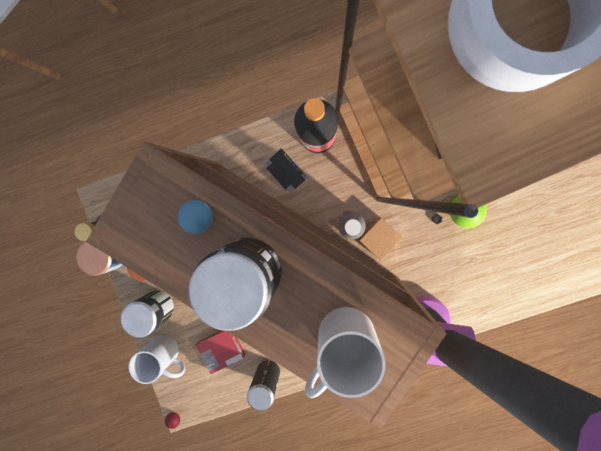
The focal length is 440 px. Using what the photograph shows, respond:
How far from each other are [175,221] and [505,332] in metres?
1.73

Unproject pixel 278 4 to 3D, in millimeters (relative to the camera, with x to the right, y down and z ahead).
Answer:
(-93, -923, 1828)

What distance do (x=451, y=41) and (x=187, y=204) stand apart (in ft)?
1.15

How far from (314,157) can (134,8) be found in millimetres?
1414

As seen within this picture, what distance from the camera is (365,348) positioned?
57.2cm

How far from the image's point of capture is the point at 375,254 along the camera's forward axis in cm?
91.4

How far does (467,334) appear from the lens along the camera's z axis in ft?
2.49

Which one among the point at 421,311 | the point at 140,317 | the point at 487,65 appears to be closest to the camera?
the point at 487,65

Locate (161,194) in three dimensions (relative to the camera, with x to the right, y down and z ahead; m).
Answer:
(-0.184, -0.041, 0.576)

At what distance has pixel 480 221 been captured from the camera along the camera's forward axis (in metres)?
0.88

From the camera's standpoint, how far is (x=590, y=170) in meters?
0.91

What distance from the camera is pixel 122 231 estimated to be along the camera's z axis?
583 mm

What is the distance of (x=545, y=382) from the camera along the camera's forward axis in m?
0.42

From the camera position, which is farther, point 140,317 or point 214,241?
point 140,317

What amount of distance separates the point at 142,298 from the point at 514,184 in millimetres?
779

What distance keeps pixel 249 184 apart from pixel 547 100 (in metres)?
0.68

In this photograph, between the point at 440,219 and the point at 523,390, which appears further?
the point at 440,219

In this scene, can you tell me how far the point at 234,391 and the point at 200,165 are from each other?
1.761 feet

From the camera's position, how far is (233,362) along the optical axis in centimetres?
96.0

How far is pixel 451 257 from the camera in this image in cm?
94.2

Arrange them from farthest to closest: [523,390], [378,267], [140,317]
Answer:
[378,267] → [140,317] → [523,390]

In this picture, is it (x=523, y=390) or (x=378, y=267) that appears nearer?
(x=523, y=390)

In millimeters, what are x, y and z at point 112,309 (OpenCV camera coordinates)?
(-848, 378, 1969)
